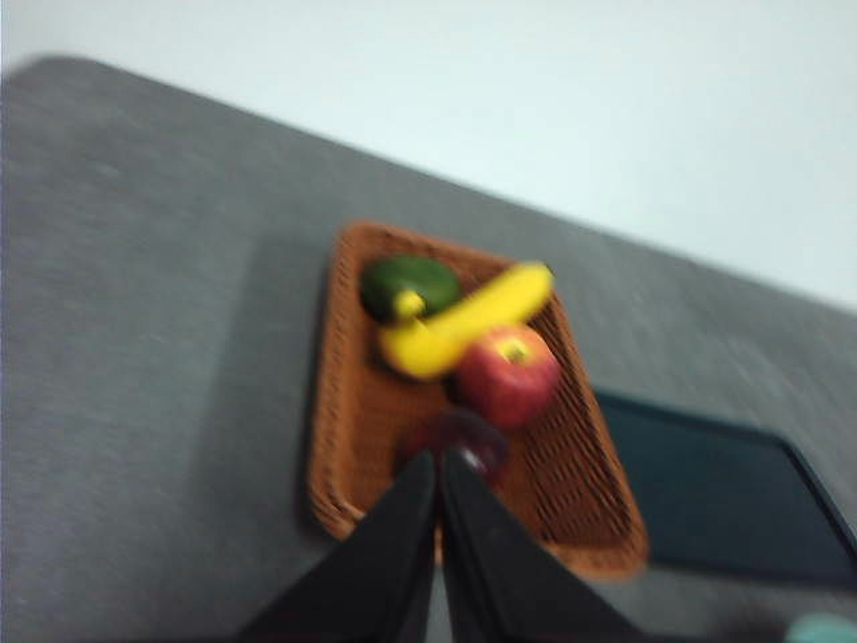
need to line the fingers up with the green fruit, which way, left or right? left
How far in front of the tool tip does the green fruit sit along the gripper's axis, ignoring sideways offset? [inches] 13.4 inches
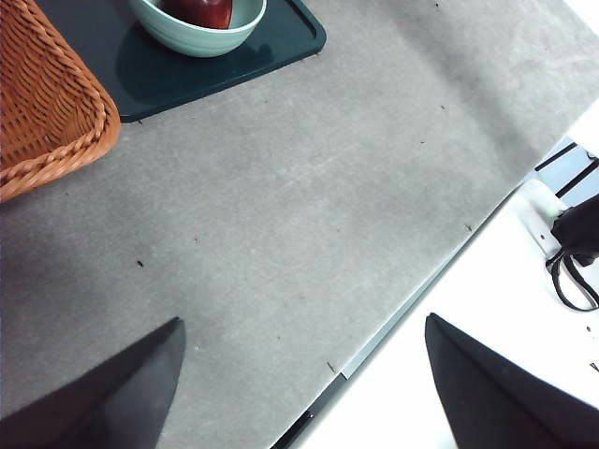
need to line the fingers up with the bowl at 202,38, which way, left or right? left
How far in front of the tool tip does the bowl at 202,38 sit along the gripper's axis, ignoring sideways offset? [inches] 10.5 inches
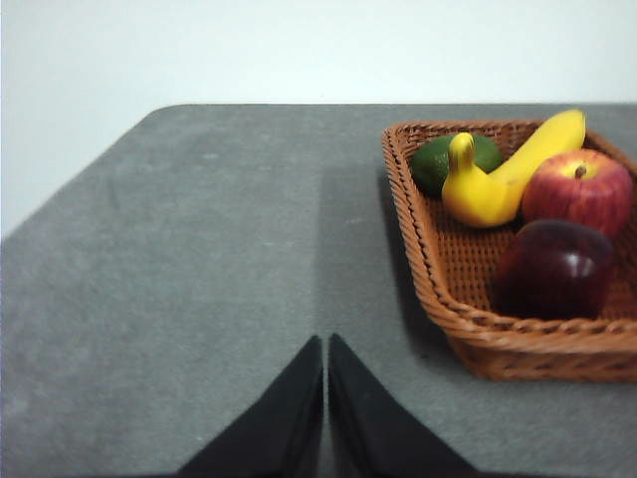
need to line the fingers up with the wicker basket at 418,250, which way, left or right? right
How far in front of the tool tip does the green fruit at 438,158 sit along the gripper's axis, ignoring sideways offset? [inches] 11.3 inches
